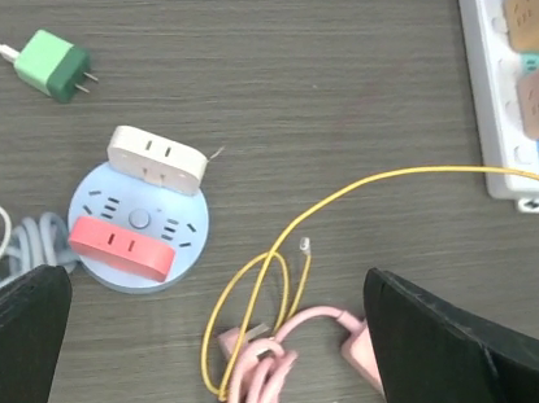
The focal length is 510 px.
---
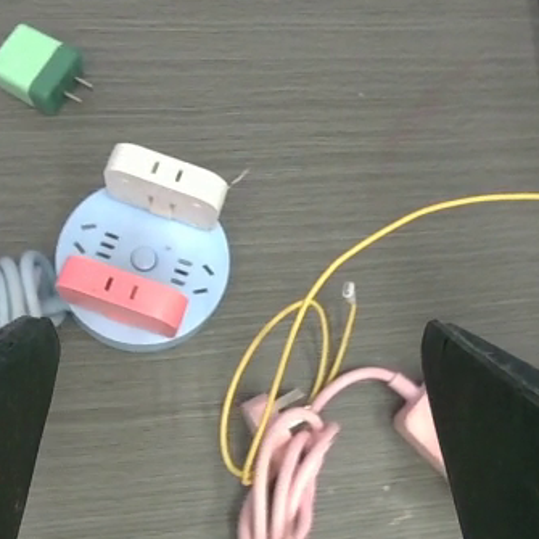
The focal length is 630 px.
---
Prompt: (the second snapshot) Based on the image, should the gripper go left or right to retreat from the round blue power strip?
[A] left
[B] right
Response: B

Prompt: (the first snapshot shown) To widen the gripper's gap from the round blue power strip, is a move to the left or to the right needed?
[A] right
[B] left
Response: A

